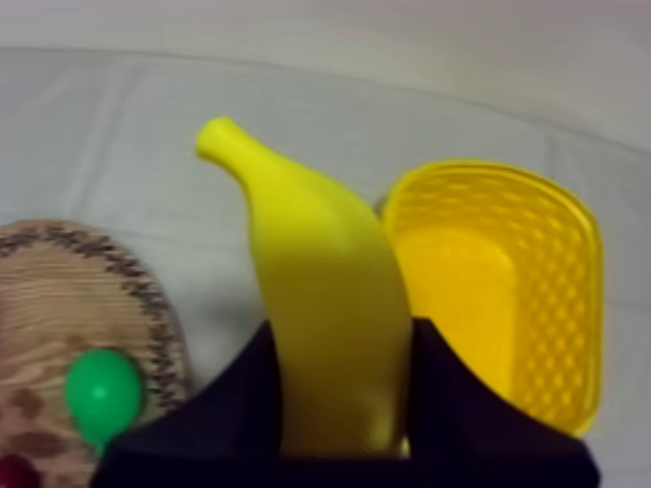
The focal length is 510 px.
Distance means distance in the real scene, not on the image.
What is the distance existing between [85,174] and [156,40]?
16.2 cm

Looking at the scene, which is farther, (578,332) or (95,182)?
(95,182)

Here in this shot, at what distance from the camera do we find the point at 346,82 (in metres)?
0.50

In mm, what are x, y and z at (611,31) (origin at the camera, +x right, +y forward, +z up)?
(265, 389, 202)

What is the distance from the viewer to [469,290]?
440mm

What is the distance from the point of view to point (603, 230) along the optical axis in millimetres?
474

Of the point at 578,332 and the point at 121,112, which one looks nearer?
the point at 578,332

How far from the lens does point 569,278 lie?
38.1 centimetres

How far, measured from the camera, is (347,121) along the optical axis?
0.49 meters

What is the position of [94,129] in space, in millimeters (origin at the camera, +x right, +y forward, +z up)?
(-235, 464, 115)

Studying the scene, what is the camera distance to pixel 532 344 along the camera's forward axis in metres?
0.41

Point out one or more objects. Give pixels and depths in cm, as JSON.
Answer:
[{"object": "banana", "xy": [324, 286], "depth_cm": 12.1}, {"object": "yellow basket", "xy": [526, 273], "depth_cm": 43.4}]

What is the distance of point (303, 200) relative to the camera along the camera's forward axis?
0.405 feet

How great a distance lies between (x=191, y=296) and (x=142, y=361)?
7.1 centimetres

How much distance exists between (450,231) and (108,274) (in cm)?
30.7

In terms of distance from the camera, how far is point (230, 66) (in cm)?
49.9

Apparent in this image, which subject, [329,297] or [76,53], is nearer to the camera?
[329,297]

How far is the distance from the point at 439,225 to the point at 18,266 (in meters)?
0.39
